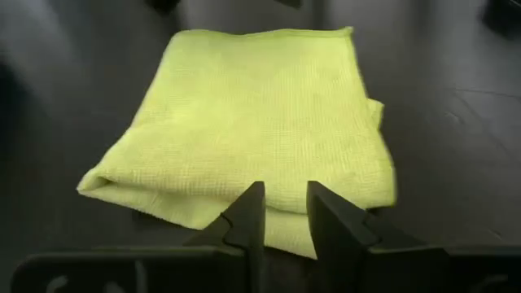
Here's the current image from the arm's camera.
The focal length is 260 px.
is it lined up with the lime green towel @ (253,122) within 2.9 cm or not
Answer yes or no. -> Yes.
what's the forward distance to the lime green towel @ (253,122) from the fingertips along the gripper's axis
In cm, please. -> 9.5 cm.
